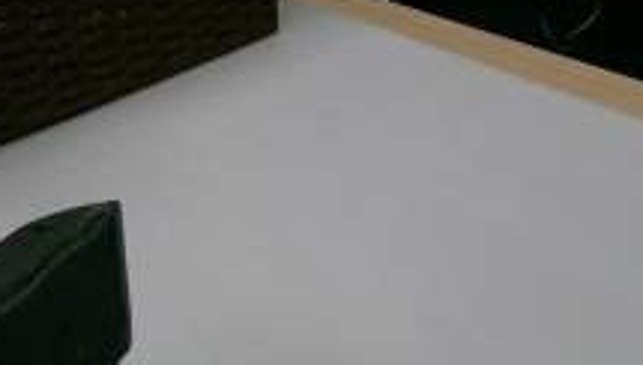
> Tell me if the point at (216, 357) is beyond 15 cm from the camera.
Yep.
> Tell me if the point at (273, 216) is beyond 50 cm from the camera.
Nope.
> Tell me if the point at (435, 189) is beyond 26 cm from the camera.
Yep.
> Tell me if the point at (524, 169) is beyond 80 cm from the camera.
Nope.
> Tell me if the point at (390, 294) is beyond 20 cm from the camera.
Yep.
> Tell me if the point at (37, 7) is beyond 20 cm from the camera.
Yep.
